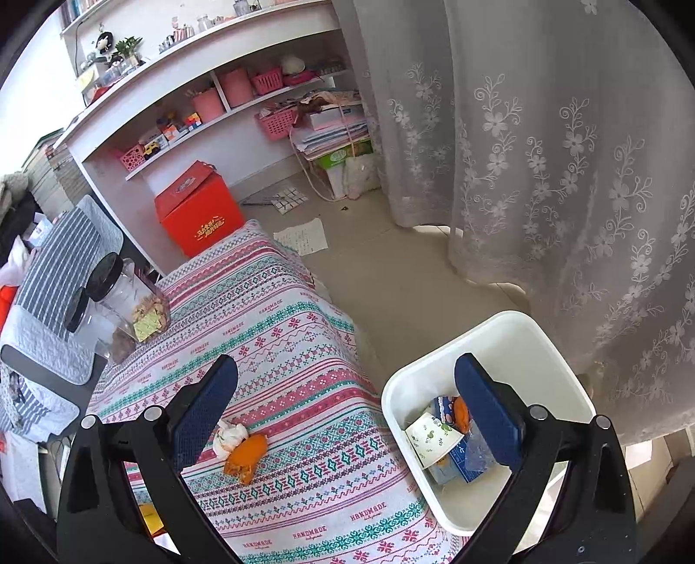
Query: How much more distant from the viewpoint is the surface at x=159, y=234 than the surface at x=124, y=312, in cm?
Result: 51.2 cm, approximately.
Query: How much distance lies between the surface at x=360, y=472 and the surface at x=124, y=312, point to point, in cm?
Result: I'd say 43.4 cm.
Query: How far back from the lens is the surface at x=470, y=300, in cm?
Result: 59.8 cm from the camera.
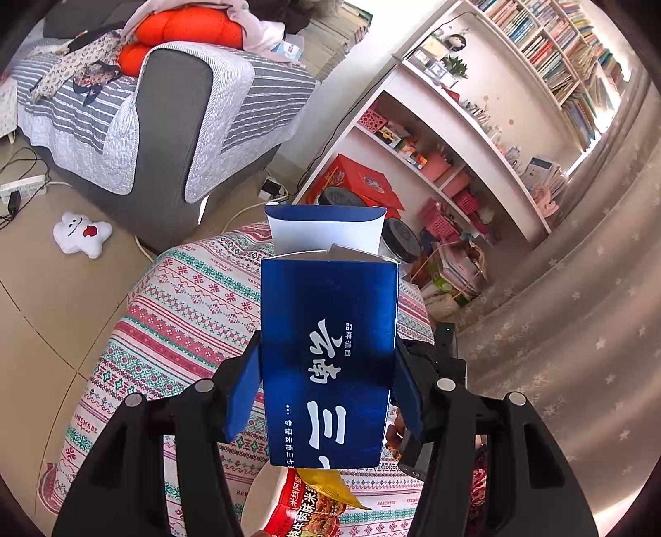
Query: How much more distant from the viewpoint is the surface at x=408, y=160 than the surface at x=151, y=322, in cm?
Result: 69.5 cm, approximately.
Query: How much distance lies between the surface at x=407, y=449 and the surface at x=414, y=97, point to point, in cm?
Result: I'd say 82.4 cm.
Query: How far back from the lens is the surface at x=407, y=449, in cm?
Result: 18.1 cm from the camera.
